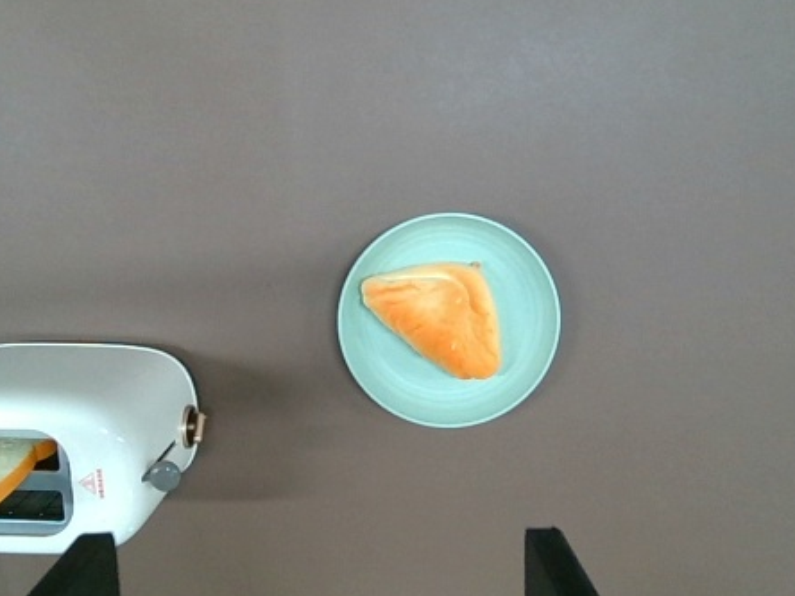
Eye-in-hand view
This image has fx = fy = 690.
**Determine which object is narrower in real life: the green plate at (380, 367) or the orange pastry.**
The orange pastry

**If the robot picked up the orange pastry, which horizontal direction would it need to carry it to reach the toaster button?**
Left

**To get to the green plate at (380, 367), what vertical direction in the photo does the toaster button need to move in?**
Up

